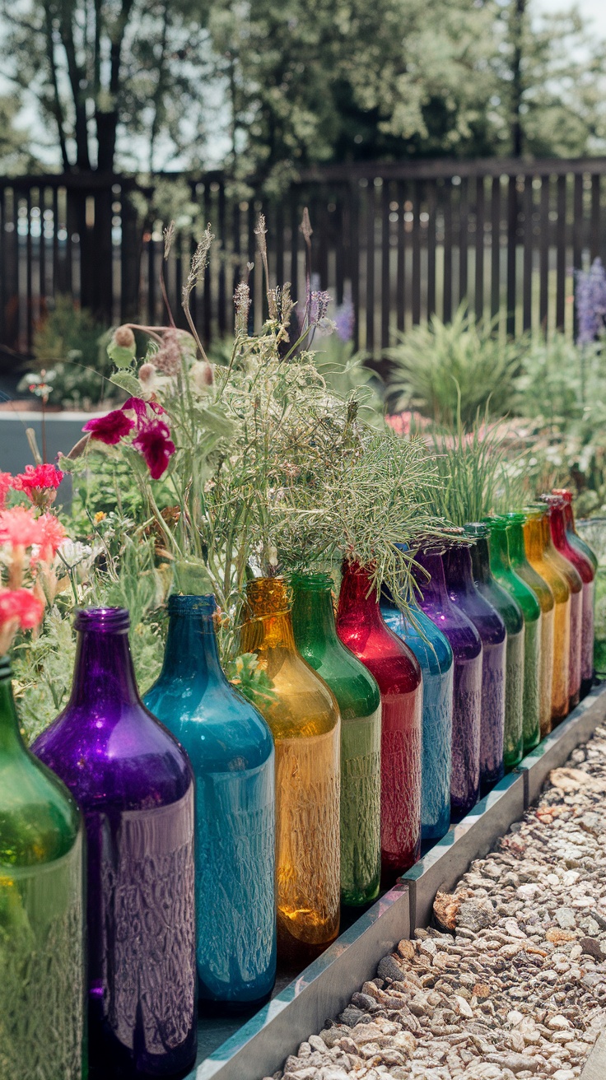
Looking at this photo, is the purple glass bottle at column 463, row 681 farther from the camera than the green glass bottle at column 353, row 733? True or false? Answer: True
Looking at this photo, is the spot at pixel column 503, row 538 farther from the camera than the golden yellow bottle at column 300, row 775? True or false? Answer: True
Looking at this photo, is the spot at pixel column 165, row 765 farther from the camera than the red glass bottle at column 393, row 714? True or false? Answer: False
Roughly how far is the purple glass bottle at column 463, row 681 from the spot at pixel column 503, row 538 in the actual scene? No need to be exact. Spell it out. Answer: Twenty-eight centimetres
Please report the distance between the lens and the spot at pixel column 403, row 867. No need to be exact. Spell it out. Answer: One hundred fifty-nine centimetres
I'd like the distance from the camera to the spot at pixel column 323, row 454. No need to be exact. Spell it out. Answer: One hundred fifty-five centimetres
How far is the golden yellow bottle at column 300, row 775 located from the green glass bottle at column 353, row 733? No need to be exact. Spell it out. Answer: Ten centimetres
